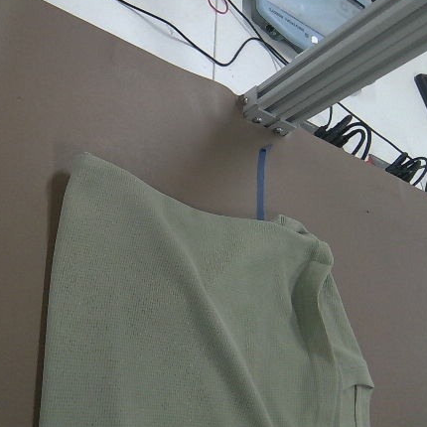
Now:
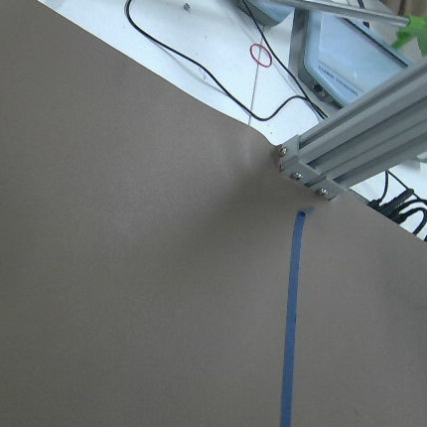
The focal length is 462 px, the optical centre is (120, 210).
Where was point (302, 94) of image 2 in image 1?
[256, 36]
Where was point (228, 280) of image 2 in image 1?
[212, 210]
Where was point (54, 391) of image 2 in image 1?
[103, 303]
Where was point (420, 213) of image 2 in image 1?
[359, 133]
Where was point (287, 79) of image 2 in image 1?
[242, 23]
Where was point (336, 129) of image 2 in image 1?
[287, 80]
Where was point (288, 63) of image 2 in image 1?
[242, 6]
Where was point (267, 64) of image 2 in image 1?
[224, 10]
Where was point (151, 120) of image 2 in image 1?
[140, 89]
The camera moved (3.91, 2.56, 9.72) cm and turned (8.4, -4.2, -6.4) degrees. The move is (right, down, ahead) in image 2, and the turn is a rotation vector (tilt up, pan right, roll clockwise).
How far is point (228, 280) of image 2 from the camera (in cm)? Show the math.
Same point in image 1: (212, 210)
Lens distortion: small
Corrected for the turn = (212, 210) rotated by (-8.4, 4.2, 6.4) degrees = (245, 291)
Parallax in x = 245 − 228 = 17 px
Pixels from centre = 245 − 120 = 125 px
Depth = (focal length × move right − pixels from centre × move ahead) ÷ parallax = (462 × 3.91 − 125 × 9.72) ÷ 17 = (1806.42 − 1215) ÷ 17 = 591.42 ÷ 17 = 34.8 cm
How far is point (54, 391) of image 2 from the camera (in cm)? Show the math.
Same point in image 1: (103, 303)
Lens distortion: small
Corrected for the turn = (103, 303) rotated by (-8.4, 4.2, 6.4) degrees = (122, 375)
Parallax in x = 122 − 54 = 68 px
Pixels from centre = 122 − 120 = 2 px
Depth = (focal length × move right − pixels from centre × move ahead) ÷ parallax = (462 × 3.91 − 2 × 9.72) ÷ 68 = (1806.42 − 19.44) ÷ 68 = 1786.98 ÷ 68 = 26.3 cm
